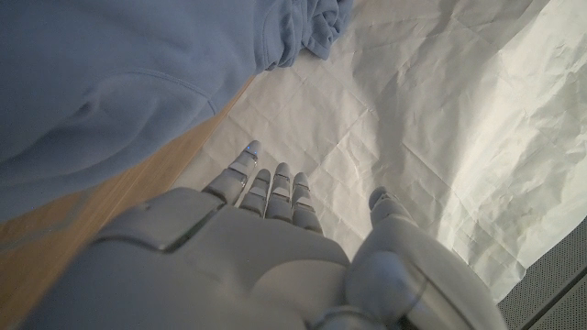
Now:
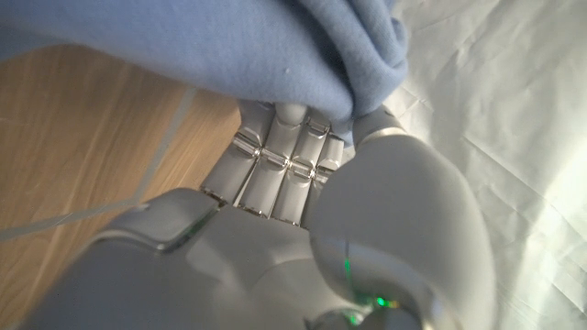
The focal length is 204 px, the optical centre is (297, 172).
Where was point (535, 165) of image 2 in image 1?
[446, 165]
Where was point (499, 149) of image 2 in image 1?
[425, 153]
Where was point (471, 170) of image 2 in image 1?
[407, 169]
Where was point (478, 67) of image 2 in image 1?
[412, 87]
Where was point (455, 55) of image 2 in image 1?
[396, 75]
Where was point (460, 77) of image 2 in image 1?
[400, 94]
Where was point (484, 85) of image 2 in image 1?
[416, 103]
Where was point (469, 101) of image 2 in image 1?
[405, 114]
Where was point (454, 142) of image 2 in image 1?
[394, 146]
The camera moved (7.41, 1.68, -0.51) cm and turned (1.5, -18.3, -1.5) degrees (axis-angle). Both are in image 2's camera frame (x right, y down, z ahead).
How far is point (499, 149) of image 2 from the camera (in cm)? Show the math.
Same point in image 1: (425, 153)
Lens distortion: small
Without the rotation = (425, 153) rotated by (-1.5, 18.3, 1.5) degrees = (544, 159)
Disparity in x = 544 - 499 = 45 px
Pixels from centre = 544 - 297 = 247 px
Depth = (focal length * move right - pixels from centre * move ahead) / disparity = (204 * 7.41 - 247 * (-0.51)) / 45 = (1511.64 - (-125.97)) / 45 = 1637.61 / 45 = 36.4 cm
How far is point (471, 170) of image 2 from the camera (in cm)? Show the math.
Same point in image 1: (407, 169)
Lens distortion: small
Without the rotation = (407, 169) rotated by (-1.5, 18.3, 1.5) degrees = (513, 179)
Disparity in x = 513 - 471 = 42 px
Pixels from centre = 513 - 297 = 216 px
Depth = (focal length * move right - pixels from centre * move ahead) / disparity = (204 * 7.41 - 216 * (-0.51)) / 42 = (1511.64 - (-110.16)) / 42 = 1621.8 / 42 = 38.6 cm
